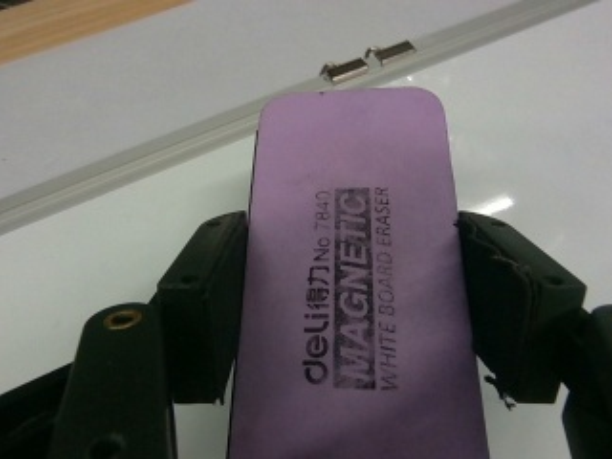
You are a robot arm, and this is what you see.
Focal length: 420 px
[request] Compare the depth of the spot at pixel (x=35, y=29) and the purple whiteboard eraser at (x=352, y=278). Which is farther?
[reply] Looks like the spot at pixel (x=35, y=29).
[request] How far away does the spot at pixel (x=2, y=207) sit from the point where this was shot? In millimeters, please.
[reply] 173 millimeters from the camera.
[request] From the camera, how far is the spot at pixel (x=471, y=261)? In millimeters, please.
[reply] Approximately 83 millimeters.
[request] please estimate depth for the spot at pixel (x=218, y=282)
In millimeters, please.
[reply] Somewhere near 73 millimeters.
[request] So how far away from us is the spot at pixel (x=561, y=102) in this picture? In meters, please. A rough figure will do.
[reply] Estimated at 0.18 meters.
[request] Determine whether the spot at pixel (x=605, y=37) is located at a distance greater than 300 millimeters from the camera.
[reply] No
